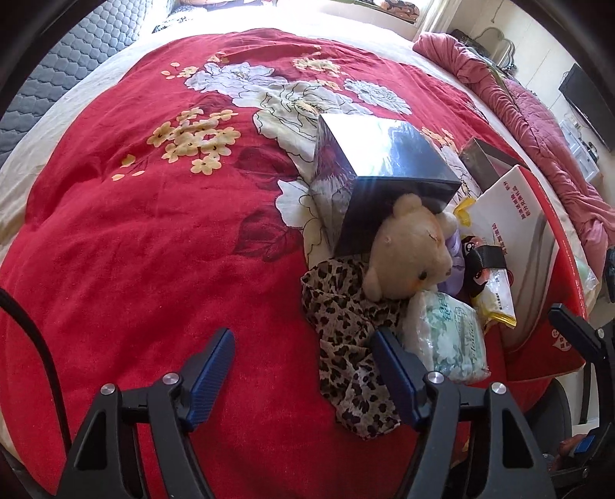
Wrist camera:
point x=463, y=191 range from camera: 0.212m
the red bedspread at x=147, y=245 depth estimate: 0.128m
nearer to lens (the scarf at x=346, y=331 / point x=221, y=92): the scarf at x=346, y=331
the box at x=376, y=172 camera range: 0.107m
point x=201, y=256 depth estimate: 0.134m
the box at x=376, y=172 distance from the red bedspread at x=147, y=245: 0.144m
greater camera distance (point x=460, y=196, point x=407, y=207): point x=460, y=196
